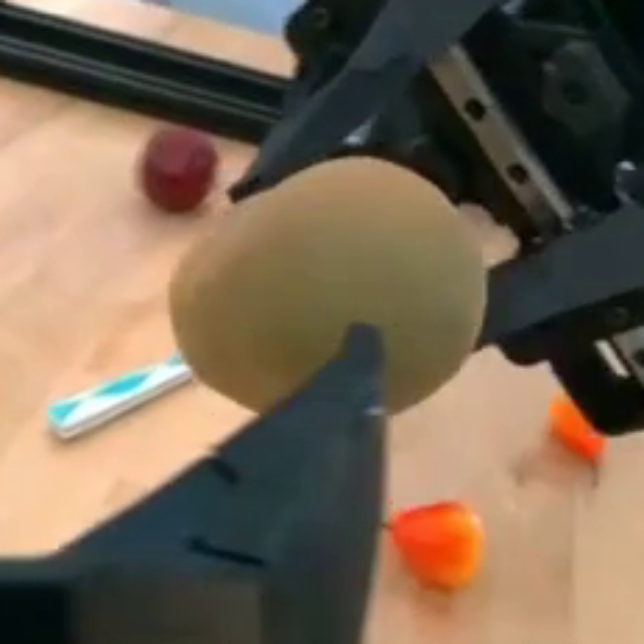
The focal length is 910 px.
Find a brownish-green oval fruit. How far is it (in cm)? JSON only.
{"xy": [347, 249], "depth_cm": 14.0}
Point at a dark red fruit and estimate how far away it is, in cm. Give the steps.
Position in the image: (179, 163)
Edge pixels: (177, 129), (177, 210)
Size in the image = 210 - 129 = 81 px
Physical size ~ 4.6 cm
Distance from the camera = focal length * physical size / size in the image = 910 * 4.6 / 81 = 51.7 cm
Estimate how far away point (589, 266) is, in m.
0.210
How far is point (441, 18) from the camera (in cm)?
20.3
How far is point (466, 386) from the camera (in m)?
0.450
